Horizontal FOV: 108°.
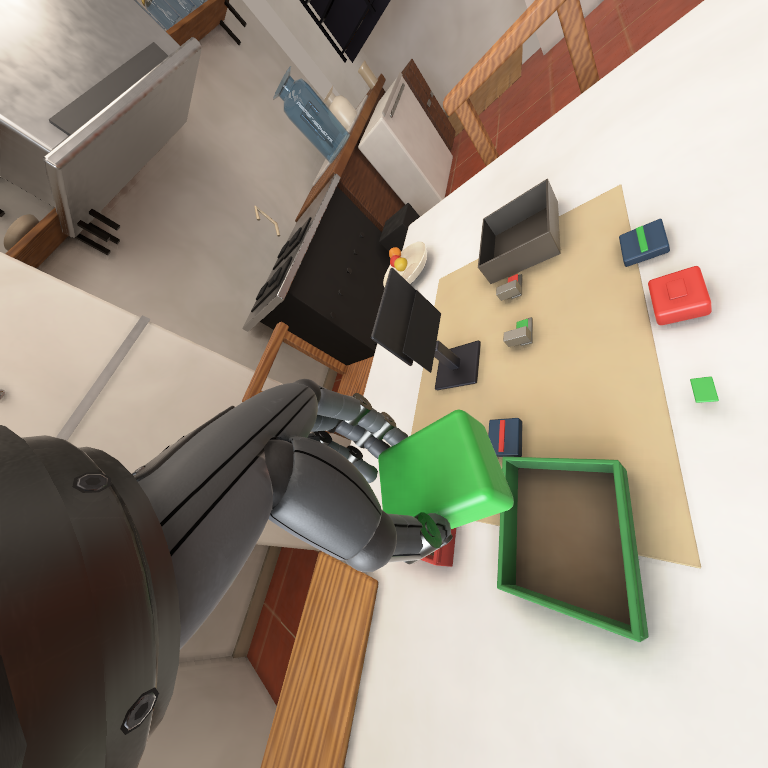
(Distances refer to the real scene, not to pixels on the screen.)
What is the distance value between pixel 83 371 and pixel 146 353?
0.20 m

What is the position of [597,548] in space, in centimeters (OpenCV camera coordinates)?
(24.2, 18.7, 31.7)

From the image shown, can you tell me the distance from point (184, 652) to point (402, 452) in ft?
8.36

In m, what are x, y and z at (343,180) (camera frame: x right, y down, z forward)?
(-0.334, -1.680, 2.307)

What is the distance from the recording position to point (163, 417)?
119.0 cm

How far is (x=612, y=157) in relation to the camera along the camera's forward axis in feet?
1.78

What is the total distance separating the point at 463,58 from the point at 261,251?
131.47 inches

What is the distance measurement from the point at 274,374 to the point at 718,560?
2456mm

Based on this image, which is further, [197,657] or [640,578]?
[197,657]

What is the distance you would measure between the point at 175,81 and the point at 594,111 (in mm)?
2331

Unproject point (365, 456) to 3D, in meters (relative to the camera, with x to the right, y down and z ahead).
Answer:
(-0.045, 0.178, 0.687)

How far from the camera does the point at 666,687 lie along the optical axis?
25.0 centimetres

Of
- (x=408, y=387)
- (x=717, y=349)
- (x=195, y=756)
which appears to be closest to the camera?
(x=717, y=349)

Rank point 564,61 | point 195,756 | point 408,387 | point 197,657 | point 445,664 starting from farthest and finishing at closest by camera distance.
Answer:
point 564,61 > point 197,657 > point 195,756 > point 408,387 > point 445,664

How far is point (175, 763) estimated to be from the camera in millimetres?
1120

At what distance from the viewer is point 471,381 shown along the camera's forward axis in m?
0.54

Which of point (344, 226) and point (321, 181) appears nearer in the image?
point (344, 226)

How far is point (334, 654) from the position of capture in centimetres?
49.2

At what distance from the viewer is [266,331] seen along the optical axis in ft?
7.80

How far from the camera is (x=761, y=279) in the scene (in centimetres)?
32.0

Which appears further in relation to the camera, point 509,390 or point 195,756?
point 195,756

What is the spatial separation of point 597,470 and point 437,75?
4908 millimetres

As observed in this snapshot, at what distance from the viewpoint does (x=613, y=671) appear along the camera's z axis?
0.902ft
